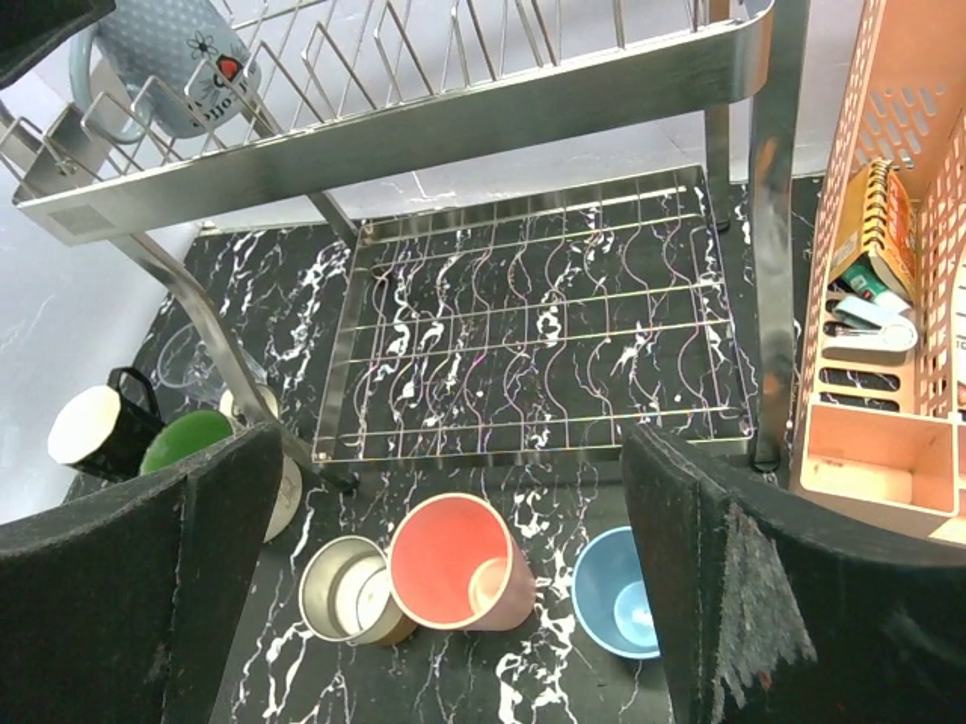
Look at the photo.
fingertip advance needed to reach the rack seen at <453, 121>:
14.2 cm
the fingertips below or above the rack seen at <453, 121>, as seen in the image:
below
